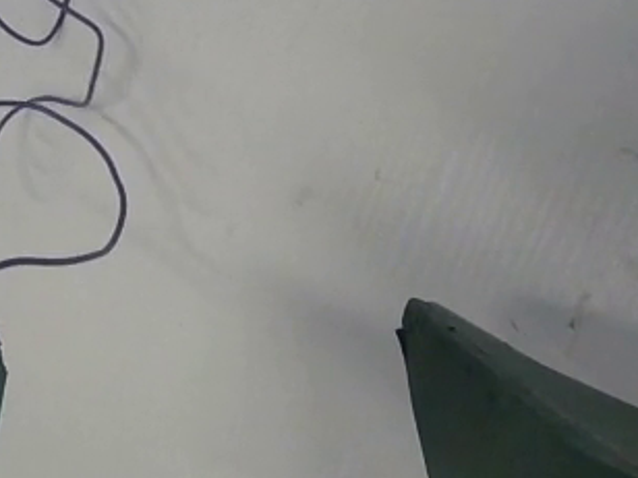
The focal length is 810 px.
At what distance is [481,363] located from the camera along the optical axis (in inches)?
4.54

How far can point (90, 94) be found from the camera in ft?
0.905

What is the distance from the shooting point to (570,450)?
87 millimetres

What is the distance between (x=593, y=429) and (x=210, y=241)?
0.159 meters

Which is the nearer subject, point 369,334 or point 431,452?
point 431,452

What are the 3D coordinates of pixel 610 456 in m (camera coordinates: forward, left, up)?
(0.084, -0.028, -0.021)

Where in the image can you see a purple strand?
[44,261]

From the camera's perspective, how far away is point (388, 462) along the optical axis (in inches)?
7.78

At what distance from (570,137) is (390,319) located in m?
0.059

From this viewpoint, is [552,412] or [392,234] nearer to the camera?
[552,412]

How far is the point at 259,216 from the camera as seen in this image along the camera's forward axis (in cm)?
22.7

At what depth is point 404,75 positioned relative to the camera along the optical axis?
0.205 metres

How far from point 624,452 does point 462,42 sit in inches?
5.16

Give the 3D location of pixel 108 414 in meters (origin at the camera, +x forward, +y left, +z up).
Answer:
(0.254, 0.068, -0.057)

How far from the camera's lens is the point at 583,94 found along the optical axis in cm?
18.0

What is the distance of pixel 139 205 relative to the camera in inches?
10.05

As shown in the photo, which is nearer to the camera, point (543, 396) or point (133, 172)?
point (543, 396)

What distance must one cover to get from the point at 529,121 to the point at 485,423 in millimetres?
92
